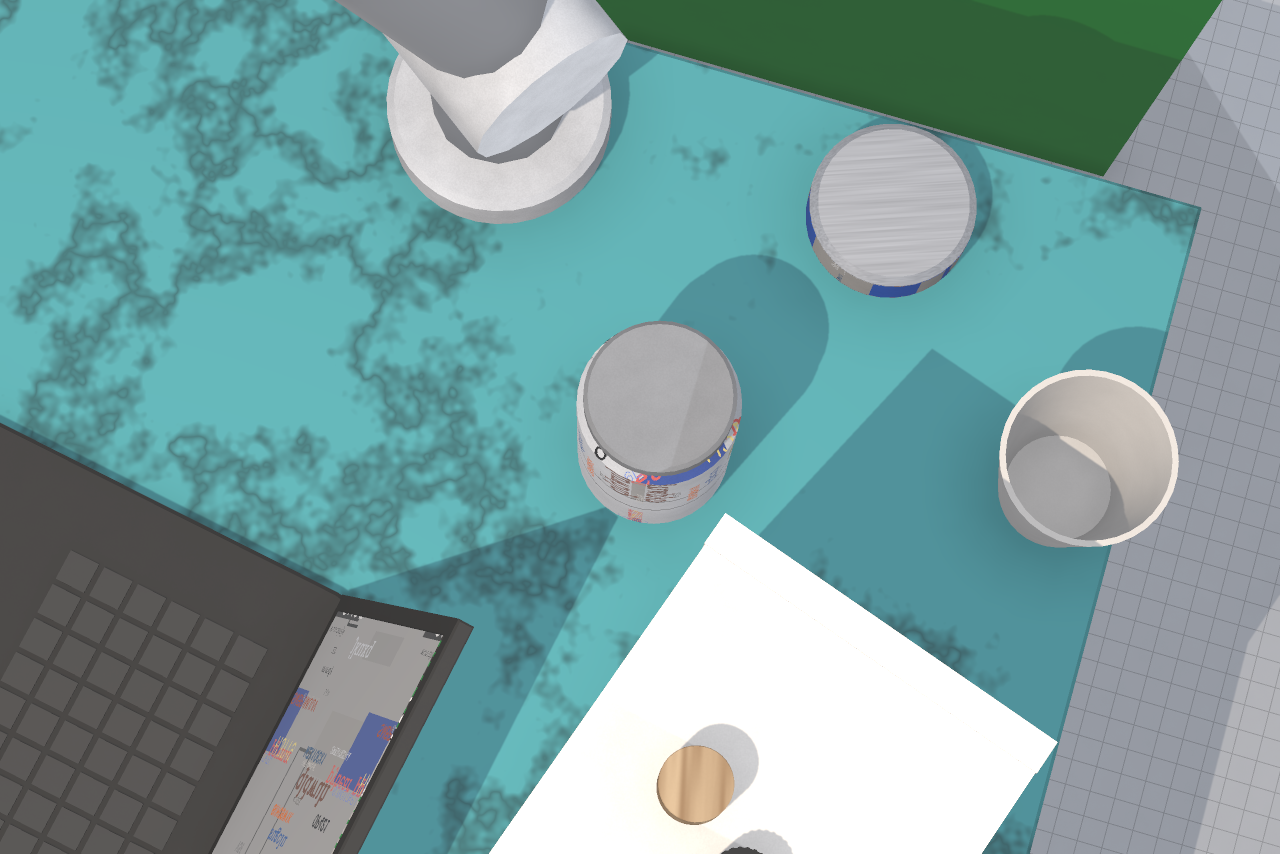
Input: Compared with the cylinder located at (695, 785), is the cup located at (1086, 461) closer to the camera?
Output: No
Input: From this vantage point, how far off is the can located at (890, 210)?
Output: 1.48 m
Input: How far into the scene is the jar located at (657, 421), counting from the camera?
Output: 1.34 m
Input: Let me check the distance from the jar located at (657, 421) to the cup located at (1086, 461).
Output: 0.27 m
Input: Depth reading at the spot at pixel (299, 770)?
Output: 1.37 m
Input: Let me know the depth of the spot at pixel (489, 743).
Output: 1.47 m
Input: Estimate the distance from the camera to the spot at pixel (425, 98).
Output: 1.49 m
Input: The spot at pixel (483, 118) and the spot at pixel (1239, 223): which of them is farther from the lens?
Output: The spot at pixel (1239, 223)
